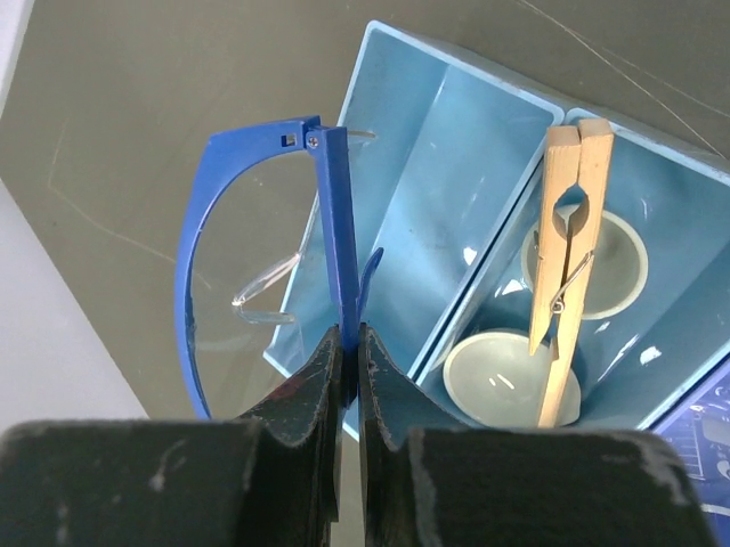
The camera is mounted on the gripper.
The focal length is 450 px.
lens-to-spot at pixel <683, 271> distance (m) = 0.19
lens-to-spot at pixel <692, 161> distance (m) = 0.12
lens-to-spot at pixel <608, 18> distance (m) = 0.17
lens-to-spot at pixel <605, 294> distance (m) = 0.17
